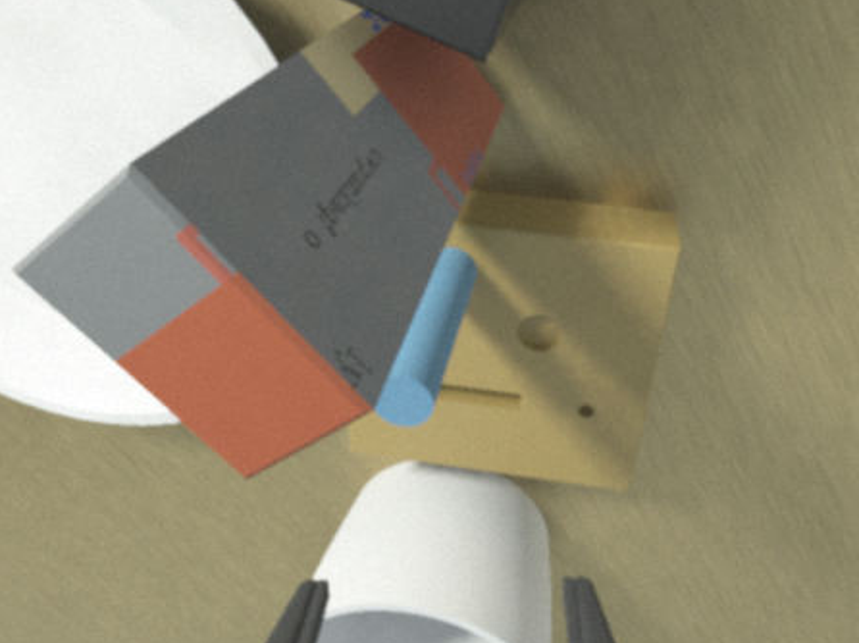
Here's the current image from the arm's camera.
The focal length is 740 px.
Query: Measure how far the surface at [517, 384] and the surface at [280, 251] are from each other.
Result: roughly 0.121 metres
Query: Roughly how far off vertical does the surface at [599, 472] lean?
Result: roughly 90 degrees
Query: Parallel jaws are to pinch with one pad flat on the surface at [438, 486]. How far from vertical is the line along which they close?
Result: roughly 83 degrees
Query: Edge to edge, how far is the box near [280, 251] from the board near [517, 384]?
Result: roughly 0.009 metres
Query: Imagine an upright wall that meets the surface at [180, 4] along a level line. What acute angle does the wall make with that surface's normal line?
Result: roughly 35 degrees
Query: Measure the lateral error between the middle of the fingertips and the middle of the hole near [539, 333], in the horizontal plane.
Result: roughly 0.010 metres
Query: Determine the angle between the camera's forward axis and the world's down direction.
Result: roughly 36 degrees
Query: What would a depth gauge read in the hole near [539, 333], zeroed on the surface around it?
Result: roughly 0.003 metres
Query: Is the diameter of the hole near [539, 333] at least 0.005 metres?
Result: yes
